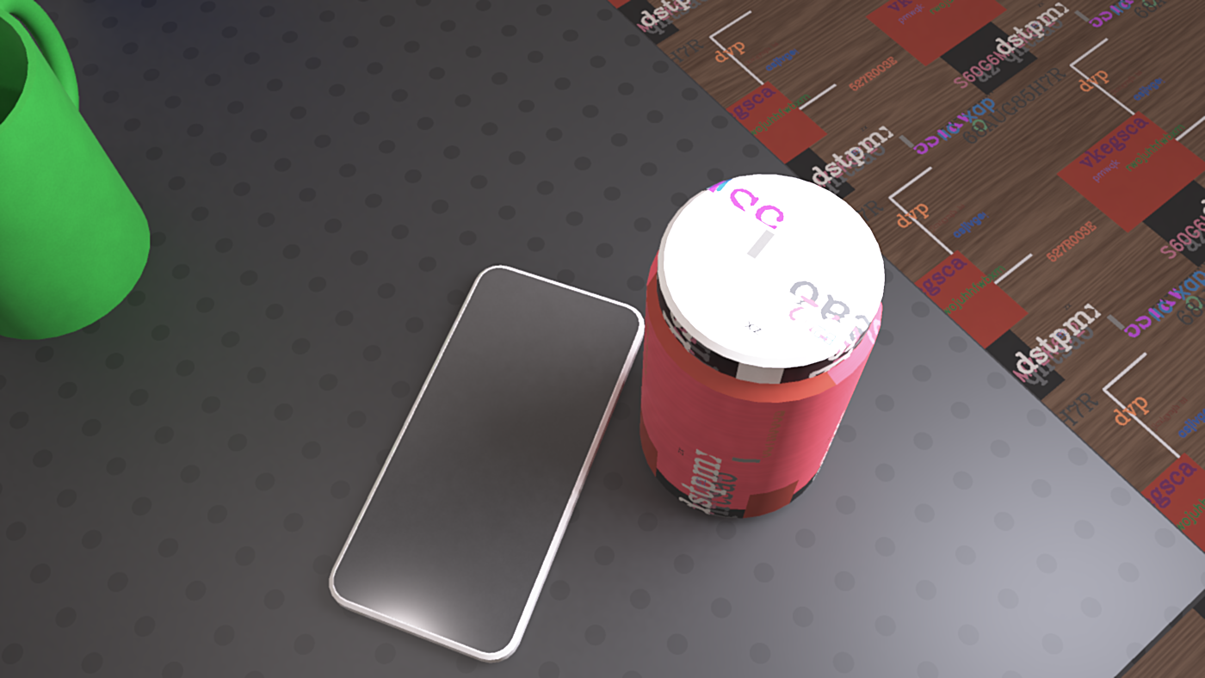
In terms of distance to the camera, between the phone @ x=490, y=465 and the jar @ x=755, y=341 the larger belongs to the phone.
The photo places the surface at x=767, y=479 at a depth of 41 cm.
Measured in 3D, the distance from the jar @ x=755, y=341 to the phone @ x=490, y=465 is 15 cm.
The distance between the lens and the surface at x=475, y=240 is 51 cm.
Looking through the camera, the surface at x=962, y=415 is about 47 cm away.
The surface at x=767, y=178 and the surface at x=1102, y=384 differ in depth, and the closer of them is the surface at x=767, y=178.
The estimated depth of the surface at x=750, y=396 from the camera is 35 cm.
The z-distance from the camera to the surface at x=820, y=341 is 34 cm.
